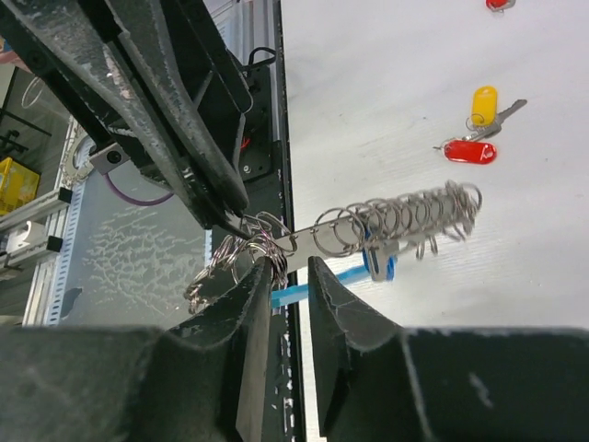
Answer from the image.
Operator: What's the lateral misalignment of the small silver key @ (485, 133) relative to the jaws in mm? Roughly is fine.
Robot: right: 196 millimetres
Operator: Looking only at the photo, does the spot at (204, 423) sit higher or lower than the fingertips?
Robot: lower
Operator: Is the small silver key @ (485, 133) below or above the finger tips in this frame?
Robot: above
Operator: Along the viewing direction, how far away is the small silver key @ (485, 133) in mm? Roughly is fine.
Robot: around 361 millimetres
